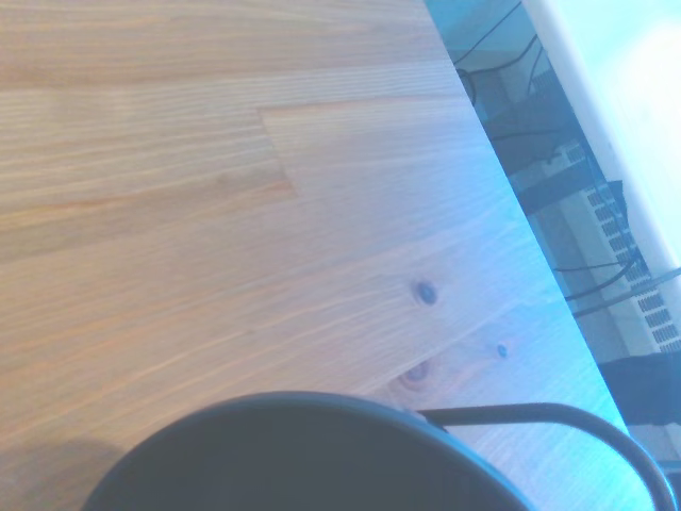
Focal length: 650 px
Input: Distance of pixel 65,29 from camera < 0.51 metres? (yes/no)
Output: yes
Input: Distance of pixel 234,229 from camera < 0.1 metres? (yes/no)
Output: no
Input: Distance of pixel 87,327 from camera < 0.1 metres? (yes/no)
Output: no
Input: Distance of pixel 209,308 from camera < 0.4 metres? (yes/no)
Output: yes
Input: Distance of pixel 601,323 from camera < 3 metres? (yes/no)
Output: yes
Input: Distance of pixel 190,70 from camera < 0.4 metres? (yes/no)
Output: yes
